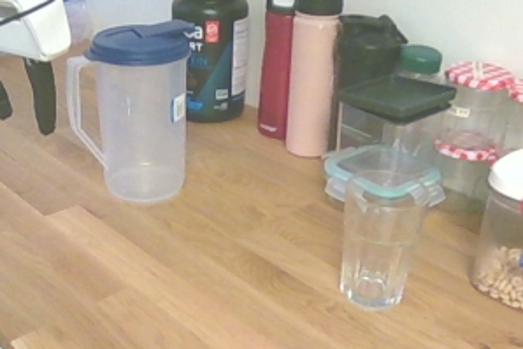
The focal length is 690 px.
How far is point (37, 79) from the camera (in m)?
0.729
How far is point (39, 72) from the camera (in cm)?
72.7
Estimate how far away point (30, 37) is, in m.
0.681
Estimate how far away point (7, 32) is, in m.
0.704
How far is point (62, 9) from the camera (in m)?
0.682
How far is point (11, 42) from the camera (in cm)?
70.9
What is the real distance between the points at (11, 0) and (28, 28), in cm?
3.0
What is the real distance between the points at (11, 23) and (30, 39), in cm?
3.0
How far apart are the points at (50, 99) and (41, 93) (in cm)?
1.5
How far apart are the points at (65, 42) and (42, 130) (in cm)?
11.8
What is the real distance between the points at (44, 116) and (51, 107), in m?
0.013
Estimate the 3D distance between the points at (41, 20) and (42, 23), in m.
0.004
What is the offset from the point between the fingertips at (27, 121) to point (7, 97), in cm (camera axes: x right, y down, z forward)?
-2.8, -3.2, 1.7
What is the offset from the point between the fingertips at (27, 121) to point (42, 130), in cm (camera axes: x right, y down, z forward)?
2.7, 1.5, -3.6
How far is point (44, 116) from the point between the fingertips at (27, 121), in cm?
5.5
